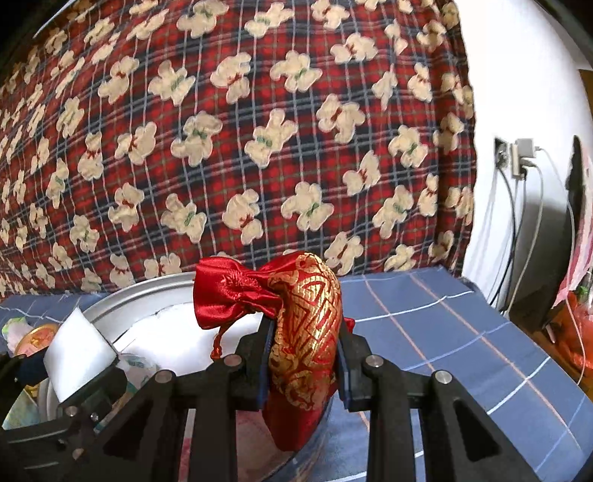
| point-to-point distance the surface at (405, 288)–the surface at (156, 281) | 0.37 m |
| camera range to the surface at (410, 175) | 0.35 m |
| larger camera distance the surface at (156, 281) or the surface at (369, 173) | the surface at (369, 173) |
| true distance the surface at (410, 175) to the surface at (427, 173) | 0.04 m |
| the surface at (471, 228) camera distance | 0.37 m |
| distance from camera to the surface at (405, 288) | 0.34 m |
| the surface at (216, 250) depth value | 0.34 m |
